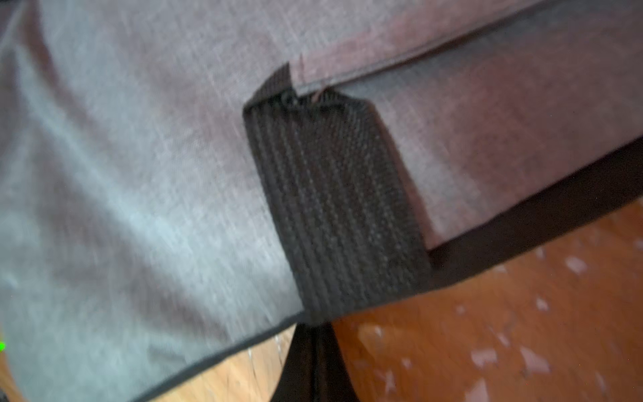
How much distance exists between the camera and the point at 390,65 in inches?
2.63

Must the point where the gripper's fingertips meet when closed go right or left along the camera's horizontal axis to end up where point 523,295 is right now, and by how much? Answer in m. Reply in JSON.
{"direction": "right", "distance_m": 0.075}

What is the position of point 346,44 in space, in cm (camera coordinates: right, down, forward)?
(0.9, -4.4, 6.9)

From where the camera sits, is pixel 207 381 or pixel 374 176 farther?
pixel 207 381

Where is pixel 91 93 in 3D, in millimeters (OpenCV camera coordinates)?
(-83, -36, 82)

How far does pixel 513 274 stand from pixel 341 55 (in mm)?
94

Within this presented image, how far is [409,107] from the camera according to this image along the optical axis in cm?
6.8

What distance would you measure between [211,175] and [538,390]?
13.3cm

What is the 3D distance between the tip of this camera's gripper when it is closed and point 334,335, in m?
0.018

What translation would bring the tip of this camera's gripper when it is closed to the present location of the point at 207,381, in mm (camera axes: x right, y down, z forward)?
(-49, 24, 4)

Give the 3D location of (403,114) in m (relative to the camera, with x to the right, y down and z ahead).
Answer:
(0.026, -0.024, 0.068)

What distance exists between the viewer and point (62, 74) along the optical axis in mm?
85

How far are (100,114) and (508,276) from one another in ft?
0.520

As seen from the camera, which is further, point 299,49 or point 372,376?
point 372,376

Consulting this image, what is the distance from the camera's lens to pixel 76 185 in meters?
0.082

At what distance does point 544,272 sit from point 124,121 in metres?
0.157

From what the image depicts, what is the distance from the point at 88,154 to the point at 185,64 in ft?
0.153

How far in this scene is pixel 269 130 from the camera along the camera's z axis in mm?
70

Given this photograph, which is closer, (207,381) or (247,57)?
(247,57)

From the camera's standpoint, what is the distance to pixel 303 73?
0.070 metres

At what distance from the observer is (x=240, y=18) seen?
0.250 ft

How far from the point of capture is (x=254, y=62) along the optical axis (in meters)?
0.075

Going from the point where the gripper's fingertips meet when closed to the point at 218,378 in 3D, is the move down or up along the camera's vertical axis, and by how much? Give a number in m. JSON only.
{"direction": "down", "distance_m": 0.023}

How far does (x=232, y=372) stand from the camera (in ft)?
0.326

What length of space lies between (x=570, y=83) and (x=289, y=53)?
0.083 m
